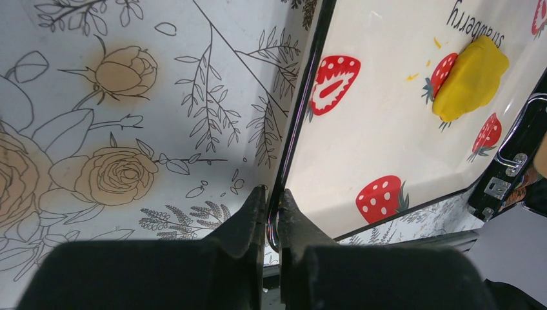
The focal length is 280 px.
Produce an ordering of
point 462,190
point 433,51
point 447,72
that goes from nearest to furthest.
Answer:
point 433,51
point 447,72
point 462,190

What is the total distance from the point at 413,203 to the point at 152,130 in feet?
0.91

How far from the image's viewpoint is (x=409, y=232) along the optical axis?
0.35m

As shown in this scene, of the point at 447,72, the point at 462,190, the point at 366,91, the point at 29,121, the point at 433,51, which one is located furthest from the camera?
the point at 462,190

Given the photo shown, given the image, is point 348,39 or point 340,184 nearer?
point 348,39

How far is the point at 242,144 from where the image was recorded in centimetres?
13.4

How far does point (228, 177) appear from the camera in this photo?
0.14m

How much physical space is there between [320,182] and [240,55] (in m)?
0.10

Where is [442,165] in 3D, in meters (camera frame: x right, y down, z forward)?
(0.181, 0.008, 0.296)

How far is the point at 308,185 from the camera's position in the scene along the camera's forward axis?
0.18 m

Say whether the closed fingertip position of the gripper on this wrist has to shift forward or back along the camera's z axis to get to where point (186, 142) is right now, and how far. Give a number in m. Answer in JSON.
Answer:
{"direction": "back", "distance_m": 0.033}

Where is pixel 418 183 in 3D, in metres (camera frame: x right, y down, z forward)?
(0.146, 0.026, 0.281)

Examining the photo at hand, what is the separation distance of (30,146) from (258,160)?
0.09 m

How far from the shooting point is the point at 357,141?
185 millimetres

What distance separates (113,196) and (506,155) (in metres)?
0.50

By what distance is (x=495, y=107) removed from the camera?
12.22 inches

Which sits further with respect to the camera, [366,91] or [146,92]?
[366,91]

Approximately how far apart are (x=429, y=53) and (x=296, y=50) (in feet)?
0.37

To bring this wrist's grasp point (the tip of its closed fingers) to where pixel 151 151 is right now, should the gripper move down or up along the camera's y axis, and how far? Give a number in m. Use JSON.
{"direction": "up", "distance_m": 0.021}

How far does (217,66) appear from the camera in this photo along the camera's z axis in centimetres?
10.9

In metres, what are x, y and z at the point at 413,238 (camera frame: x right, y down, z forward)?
(0.191, 0.111, 0.378)

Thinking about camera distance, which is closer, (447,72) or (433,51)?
(433,51)

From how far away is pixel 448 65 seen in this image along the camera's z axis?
0.21 meters

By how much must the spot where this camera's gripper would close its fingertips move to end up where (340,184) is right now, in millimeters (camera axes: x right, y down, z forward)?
(48, 0, 47)

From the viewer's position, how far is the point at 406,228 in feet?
1.11

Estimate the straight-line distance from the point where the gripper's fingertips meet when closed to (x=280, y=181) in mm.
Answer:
8

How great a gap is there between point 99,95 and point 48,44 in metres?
0.02
